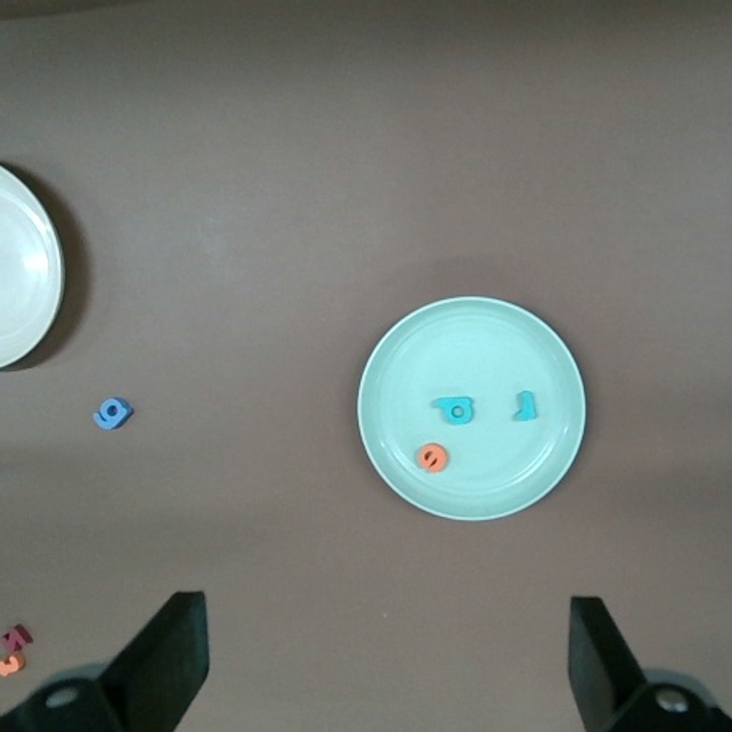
Should the hand be moved left or right to match up with the green plate at 474,409?
right

How much farther forward along the gripper's axis is the green plate at 474,409 than the fingertips? [cm] Leave out the unit.
39.7

